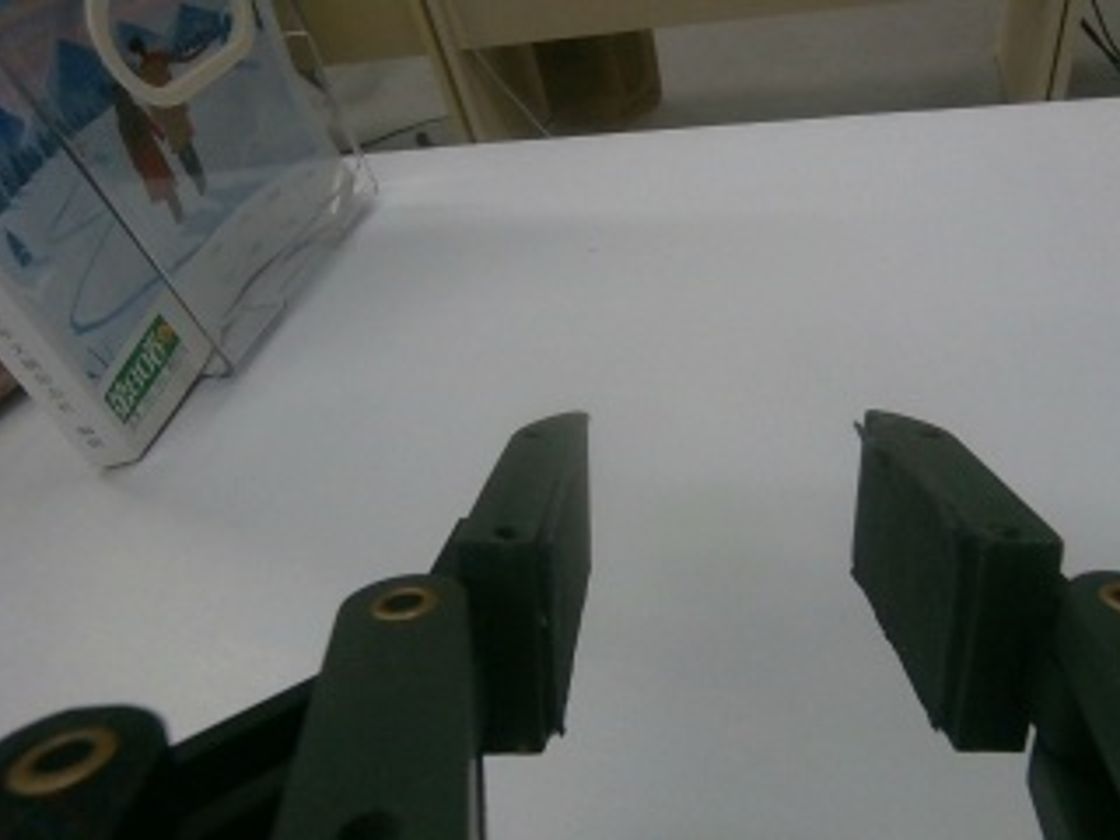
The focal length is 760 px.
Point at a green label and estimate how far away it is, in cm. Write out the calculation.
Location: (145, 369)
Endpoints: (116, 412), (171, 331)
Size in pixels = sqrt((171 - 116)^2 + (412 - 331)^2) = 98 px
Real size: about 3.8 cm
Distance = focal length * real size / size in pixels = 760 * 3.8 / 98 = 29.5 cm
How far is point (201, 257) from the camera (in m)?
0.306
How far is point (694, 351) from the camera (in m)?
0.271
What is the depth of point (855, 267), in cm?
28.9
